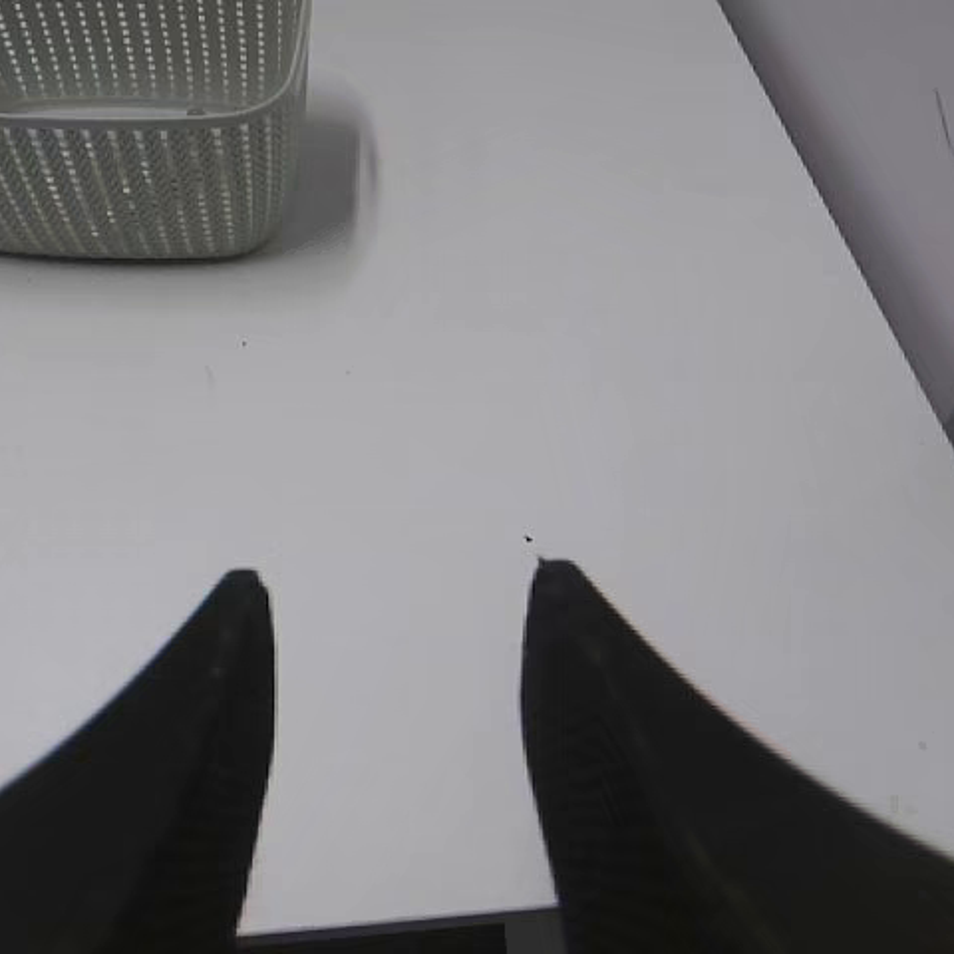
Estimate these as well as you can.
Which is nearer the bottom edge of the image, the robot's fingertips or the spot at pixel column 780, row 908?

the spot at pixel column 780, row 908

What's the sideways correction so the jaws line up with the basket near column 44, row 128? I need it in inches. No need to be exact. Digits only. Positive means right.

-6

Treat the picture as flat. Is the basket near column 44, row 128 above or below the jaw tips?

above

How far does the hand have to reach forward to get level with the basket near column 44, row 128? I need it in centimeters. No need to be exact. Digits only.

32

